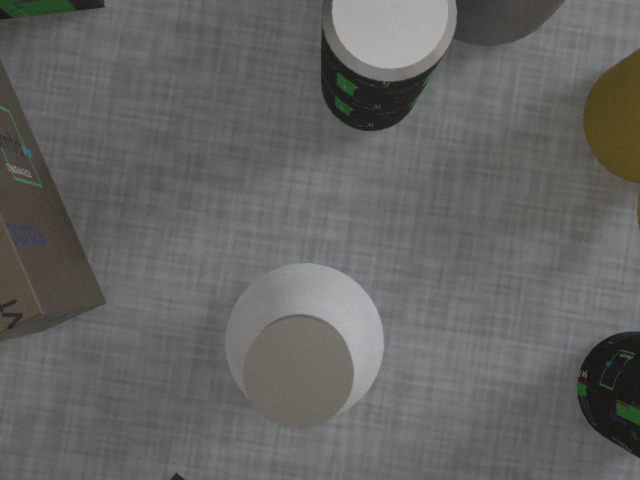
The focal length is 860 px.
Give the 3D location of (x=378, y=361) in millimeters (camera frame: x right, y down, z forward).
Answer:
(22, 45, 321)

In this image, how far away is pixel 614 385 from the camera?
40.3 centimetres

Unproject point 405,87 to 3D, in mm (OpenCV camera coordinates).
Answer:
(35, -63, 354)

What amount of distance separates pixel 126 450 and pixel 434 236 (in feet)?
0.661

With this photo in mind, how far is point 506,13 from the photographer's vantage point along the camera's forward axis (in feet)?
1.337

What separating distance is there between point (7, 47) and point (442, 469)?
1.074 feet

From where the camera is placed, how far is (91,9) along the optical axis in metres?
0.468

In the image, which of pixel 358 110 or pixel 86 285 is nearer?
pixel 358 110

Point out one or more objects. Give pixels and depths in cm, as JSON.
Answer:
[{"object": "can", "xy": [381, 56], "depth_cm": 33.3}]

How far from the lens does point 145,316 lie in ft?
1.521

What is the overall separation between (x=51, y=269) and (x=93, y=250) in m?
0.071

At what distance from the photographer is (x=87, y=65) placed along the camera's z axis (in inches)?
18.41

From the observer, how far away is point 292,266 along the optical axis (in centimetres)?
32.4

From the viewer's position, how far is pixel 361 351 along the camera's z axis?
298 mm

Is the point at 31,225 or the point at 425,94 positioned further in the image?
the point at 425,94

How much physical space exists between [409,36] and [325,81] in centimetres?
8.6

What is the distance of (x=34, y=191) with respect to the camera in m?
0.421
